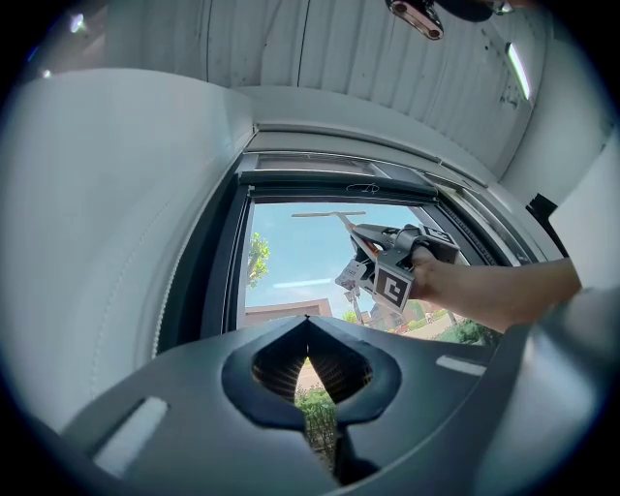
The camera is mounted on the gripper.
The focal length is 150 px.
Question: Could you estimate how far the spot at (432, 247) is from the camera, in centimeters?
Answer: 18.3 cm

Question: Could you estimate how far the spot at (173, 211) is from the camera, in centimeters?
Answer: 15.5 cm

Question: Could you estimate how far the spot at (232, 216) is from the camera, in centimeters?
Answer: 27.8 cm

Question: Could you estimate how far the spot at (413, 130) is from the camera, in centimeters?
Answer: 95.4 cm

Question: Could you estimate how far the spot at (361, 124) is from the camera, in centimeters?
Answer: 87.3 cm

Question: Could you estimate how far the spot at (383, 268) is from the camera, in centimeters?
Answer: 17.3 cm

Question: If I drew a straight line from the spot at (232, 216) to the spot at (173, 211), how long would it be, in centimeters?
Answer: 12.6 cm

